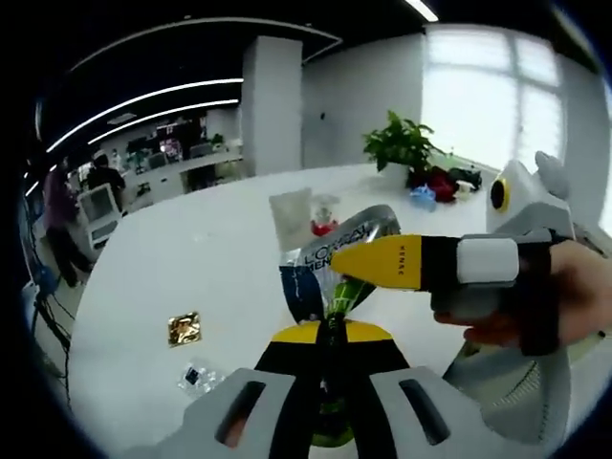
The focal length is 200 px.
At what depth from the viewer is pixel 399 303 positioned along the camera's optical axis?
32.0 cm

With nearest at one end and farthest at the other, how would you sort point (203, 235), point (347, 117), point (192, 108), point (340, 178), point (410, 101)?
point (203, 235) → point (340, 178) → point (410, 101) → point (347, 117) → point (192, 108)

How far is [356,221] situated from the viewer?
129 millimetres

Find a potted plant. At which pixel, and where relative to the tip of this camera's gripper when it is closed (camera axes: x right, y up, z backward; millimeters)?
(402, 143), offset (357, 475, -703)

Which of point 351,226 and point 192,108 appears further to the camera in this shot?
point 192,108

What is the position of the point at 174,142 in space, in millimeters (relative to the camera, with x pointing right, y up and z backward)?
(-3217, 1961, -3066)

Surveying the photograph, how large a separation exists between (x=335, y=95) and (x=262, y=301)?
10.558 ft

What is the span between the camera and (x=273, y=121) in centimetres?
243.3

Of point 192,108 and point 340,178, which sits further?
point 192,108

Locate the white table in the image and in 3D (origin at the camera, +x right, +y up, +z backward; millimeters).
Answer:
[191, 258], at (-322, -56, -406)

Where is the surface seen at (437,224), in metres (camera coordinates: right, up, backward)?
(0.374, 0.037, -0.606)

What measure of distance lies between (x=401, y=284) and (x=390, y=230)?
3.8cm

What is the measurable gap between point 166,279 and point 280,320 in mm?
284

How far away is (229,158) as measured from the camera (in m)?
2.295

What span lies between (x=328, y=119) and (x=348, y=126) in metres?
0.445

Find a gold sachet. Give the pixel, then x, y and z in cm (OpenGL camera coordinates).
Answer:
[184,328], at (-23.0, -15.1, -24.3)

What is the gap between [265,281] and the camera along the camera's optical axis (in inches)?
14.25

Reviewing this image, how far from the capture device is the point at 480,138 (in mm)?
1413

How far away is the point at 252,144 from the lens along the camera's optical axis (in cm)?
245.6

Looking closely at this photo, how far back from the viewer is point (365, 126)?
7.975 ft

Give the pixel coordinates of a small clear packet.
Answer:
(196, 376)
